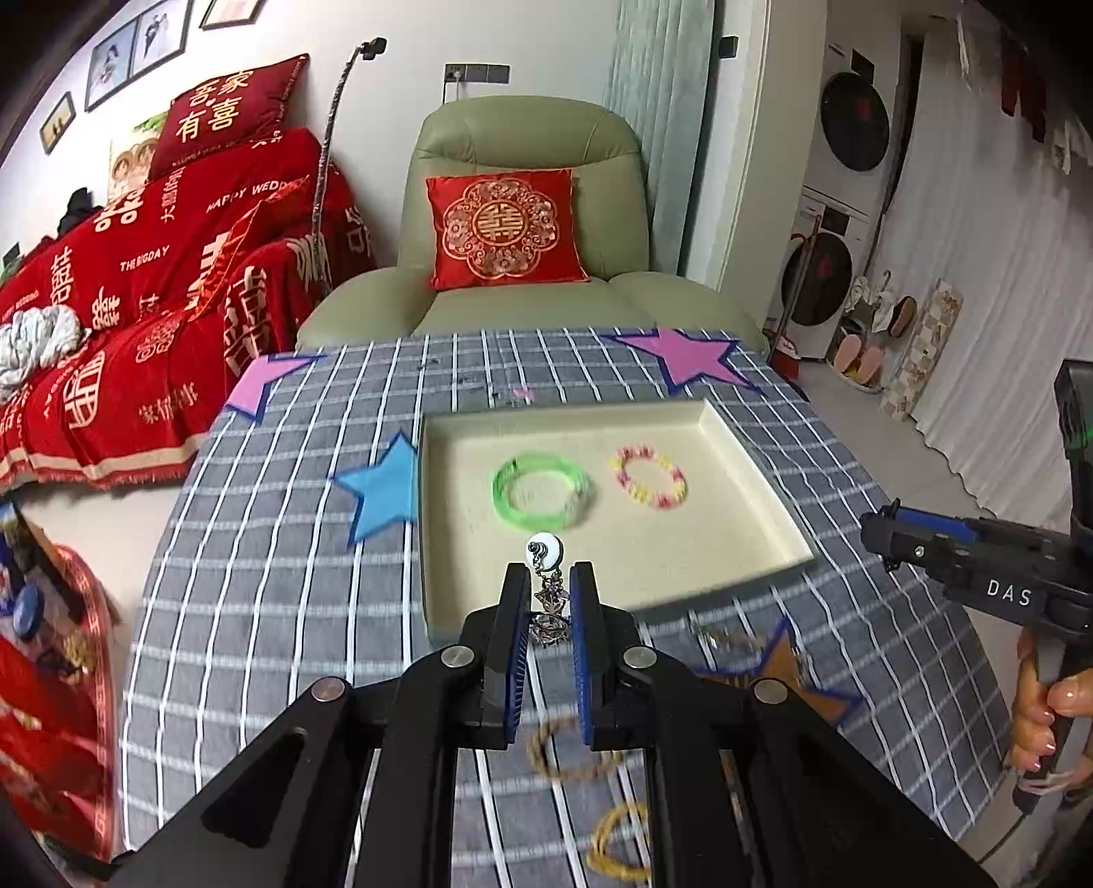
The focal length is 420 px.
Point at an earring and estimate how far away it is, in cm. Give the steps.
Pixel: (547, 588)
Endpoints: (545, 532), (551, 644)
Span in pixels = sqrt((551 - 545)**2 + (644 - 532)**2) = 112 px
True span ~ 3.6 cm
Distance from the camera = focal length * true span / span in pixels = 420 * 3.6 / 112 = 13.5 cm
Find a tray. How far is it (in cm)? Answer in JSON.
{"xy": [695, 524], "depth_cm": 33.5}
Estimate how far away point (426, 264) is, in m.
1.07
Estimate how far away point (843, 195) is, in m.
1.24
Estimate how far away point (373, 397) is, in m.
0.43
